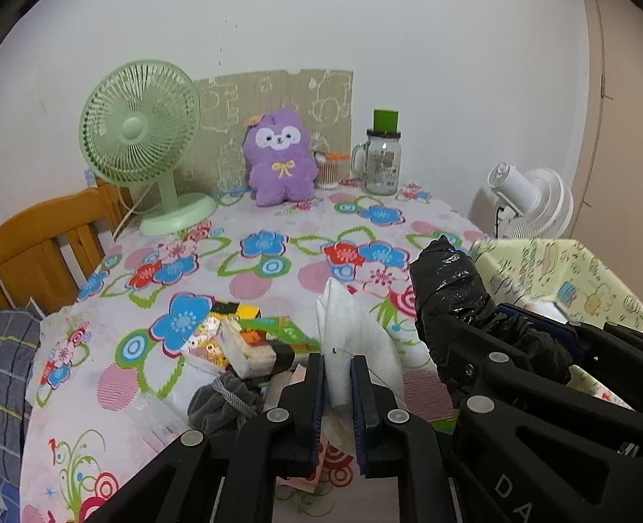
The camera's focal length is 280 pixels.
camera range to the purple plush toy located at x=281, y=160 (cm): 51.1
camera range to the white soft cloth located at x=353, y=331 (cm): 13.4
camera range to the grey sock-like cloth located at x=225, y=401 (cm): 16.8
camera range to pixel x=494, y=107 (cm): 64.6
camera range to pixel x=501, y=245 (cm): 21.7
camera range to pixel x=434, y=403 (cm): 19.2
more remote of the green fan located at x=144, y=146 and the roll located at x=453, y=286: green fan
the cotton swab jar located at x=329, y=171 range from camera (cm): 58.9
